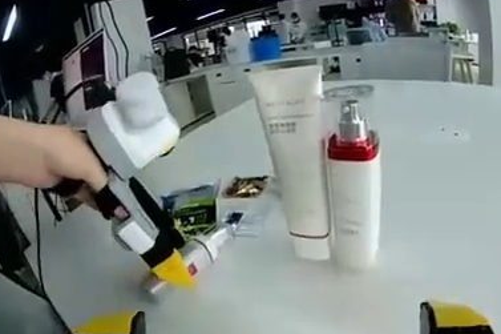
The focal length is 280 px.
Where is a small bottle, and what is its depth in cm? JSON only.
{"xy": [354, 147], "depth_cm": 19.8}
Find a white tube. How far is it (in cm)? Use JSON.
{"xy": [289, 93], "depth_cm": 20.7}
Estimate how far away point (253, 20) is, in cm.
501.1
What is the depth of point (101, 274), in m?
0.307
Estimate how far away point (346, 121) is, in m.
0.197
